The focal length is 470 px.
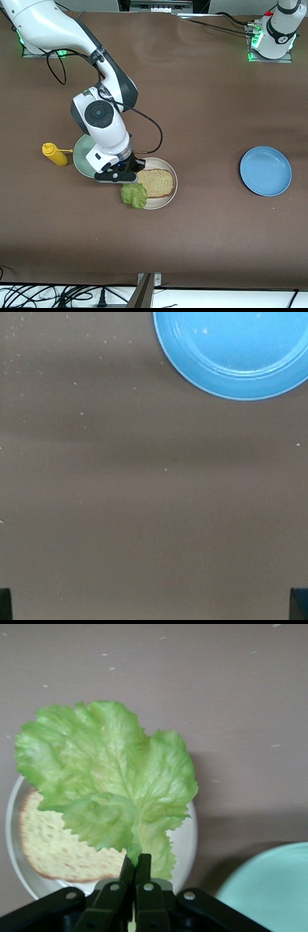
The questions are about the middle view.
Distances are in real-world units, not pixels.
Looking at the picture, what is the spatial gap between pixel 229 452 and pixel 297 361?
0.438 feet

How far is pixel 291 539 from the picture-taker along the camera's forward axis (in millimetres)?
606

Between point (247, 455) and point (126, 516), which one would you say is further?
point (126, 516)

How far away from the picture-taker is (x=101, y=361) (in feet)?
1.706

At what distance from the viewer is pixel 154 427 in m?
0.551

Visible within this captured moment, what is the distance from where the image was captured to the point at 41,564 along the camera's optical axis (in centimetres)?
64.0

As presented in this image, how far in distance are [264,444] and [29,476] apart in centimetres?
28.7

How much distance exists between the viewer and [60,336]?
0.510 metres

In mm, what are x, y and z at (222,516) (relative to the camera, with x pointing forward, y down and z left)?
(596, 62, -87)

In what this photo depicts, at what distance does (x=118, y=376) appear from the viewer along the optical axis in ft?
1.728

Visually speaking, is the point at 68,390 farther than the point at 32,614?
No

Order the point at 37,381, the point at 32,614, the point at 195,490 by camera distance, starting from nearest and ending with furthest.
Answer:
the point at 37,381 → the point at 195,490 → the point at 32,614

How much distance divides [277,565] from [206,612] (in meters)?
0.118

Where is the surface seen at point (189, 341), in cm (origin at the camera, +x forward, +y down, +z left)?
(49.7, -13.5, -3.9)

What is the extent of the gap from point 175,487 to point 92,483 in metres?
0.101

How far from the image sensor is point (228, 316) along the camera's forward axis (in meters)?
0.485

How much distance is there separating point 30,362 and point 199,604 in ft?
1.270

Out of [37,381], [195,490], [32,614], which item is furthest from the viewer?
[32,614]

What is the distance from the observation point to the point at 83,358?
520 millimetres

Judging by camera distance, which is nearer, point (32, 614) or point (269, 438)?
point (269, 438)

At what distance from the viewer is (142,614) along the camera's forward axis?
0.668 m

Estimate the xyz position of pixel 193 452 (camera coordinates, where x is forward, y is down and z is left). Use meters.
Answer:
(0.561, -0.017, -0.048)

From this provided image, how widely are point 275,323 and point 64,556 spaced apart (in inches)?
15.46
